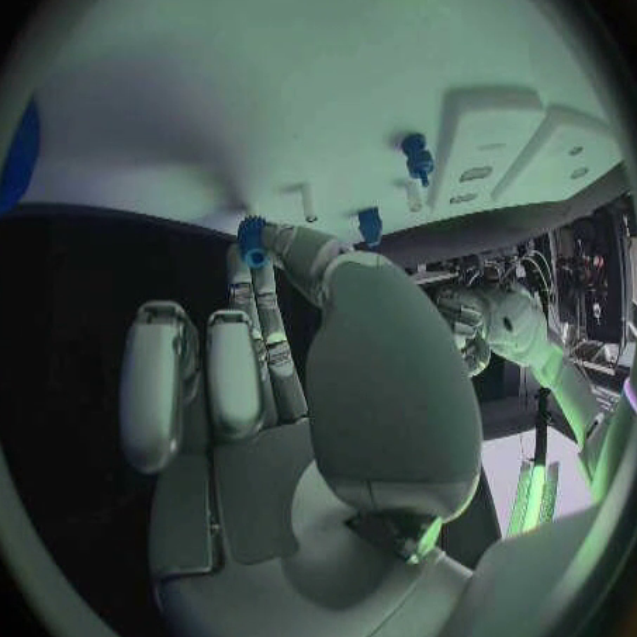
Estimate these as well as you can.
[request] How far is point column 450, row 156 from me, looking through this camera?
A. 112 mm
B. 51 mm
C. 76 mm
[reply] C
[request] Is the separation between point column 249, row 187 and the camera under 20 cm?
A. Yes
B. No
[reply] A
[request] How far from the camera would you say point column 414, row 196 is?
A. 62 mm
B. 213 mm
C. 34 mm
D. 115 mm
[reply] D
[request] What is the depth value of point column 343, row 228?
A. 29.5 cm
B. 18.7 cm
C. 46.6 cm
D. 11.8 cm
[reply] B
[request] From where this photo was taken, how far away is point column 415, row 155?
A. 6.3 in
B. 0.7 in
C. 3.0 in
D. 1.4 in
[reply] C
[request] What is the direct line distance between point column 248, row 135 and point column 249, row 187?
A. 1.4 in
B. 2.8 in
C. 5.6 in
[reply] A
